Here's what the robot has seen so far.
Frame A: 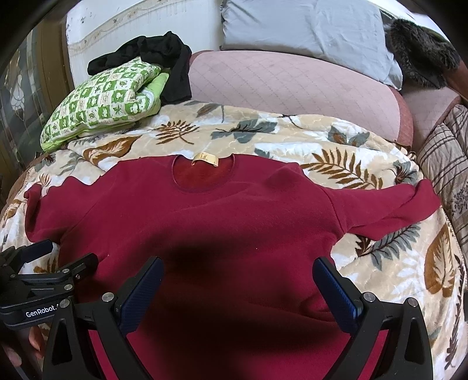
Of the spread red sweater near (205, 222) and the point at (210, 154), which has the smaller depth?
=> spread red sweater near (205, 222)
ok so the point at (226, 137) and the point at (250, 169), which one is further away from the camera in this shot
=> point at (226, 137)
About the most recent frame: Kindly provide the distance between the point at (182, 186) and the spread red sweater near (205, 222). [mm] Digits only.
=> 99
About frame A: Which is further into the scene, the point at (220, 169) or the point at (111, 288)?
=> point at (220, 169)
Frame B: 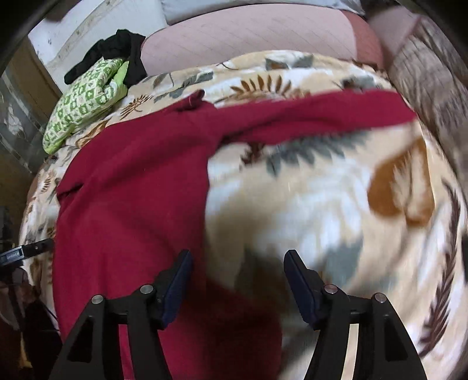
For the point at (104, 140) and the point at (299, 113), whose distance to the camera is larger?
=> point at (104, 140)
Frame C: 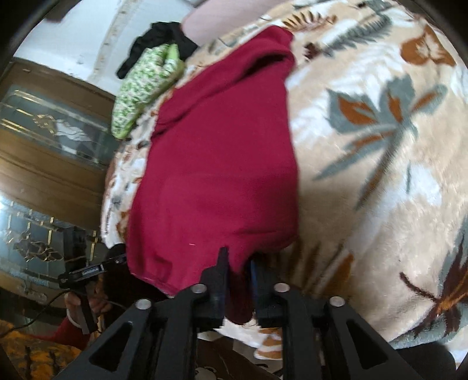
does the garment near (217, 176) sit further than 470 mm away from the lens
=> No
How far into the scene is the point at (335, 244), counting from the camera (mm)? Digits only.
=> 113
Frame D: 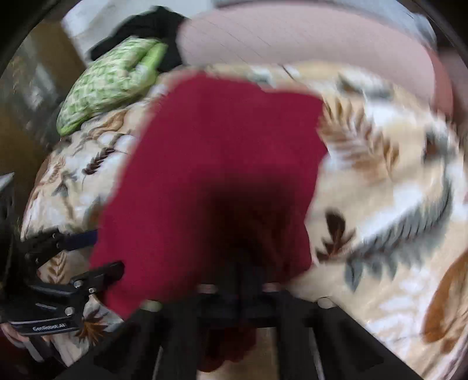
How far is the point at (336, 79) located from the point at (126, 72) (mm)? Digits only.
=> 481
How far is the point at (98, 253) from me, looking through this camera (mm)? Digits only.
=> 142
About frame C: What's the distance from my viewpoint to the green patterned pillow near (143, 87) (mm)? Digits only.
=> 510
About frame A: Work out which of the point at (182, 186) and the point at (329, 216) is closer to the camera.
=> point at (329, 216)
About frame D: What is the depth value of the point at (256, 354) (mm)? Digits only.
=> 106
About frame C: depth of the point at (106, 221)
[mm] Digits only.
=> 591
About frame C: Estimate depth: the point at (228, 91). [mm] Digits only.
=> 251
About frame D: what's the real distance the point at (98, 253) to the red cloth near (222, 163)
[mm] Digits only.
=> 154
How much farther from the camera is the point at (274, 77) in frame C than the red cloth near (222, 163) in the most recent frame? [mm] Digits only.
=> 52
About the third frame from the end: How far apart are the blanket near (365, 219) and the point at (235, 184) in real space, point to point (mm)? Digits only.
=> 138
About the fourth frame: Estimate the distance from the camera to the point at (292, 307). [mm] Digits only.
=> 68
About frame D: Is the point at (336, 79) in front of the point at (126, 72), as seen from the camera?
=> Yes
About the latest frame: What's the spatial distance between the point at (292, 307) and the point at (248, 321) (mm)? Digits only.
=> 21
